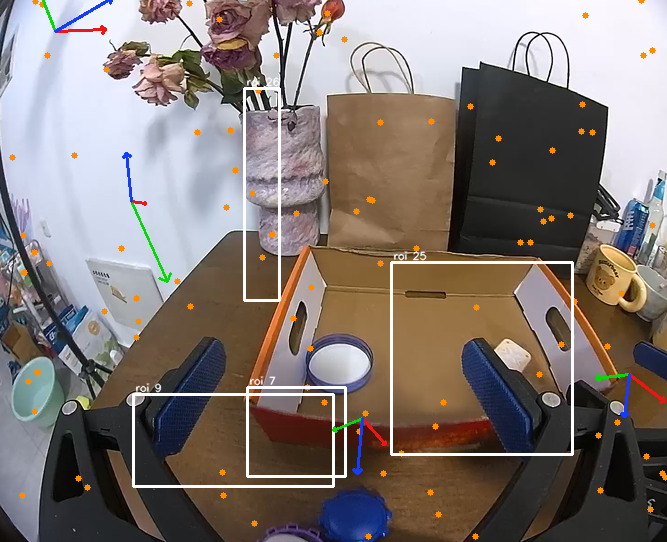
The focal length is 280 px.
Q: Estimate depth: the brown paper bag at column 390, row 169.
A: The distance from the camera to the brown paper bag at column 390, row 169 comes out to 39.8 cm.
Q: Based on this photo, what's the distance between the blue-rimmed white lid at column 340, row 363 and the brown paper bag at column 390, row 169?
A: The estimated distance from the brown paper bag at column 390, row 169 to the blue-rimmed white lid at column 340, row 363 is 28.8 cm.
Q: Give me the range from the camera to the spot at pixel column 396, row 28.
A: The spot at pixel column 396, row 28 appears at a camera distance of 31.6 cm.
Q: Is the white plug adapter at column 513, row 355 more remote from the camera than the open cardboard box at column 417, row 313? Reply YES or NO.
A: NO
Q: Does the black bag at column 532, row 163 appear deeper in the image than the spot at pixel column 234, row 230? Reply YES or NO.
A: NO
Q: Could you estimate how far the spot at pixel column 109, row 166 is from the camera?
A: The z-distance from the camera to the spot at pixel column 109, row 166 is 53.7 cm.
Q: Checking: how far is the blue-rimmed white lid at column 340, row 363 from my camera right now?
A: The z-distance from the camera to the blue-rimmed white lid at column 340, row 363 is 27.7 cm.
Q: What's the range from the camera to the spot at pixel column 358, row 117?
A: Measured from the camera, the spot at pixel column 358, row 117 is 38.0 cm away.
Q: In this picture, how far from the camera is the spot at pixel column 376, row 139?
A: The z-distance from the camera to the spot at pixel column 376, row 139 is 38.6 cm.
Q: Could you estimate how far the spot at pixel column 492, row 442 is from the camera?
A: The spot at pixel column 492, row 442 appears at a camera distance of 18.8 cm.
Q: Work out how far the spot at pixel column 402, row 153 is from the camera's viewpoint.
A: The distance between the lens and the spot at pixel column 402, row 153 is 38.3 cm.
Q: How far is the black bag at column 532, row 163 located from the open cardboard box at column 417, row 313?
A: A straight line from the black bag at column 532, row 163 to the open cardboard box at column 417, row 313 would be 27.6 cm long.
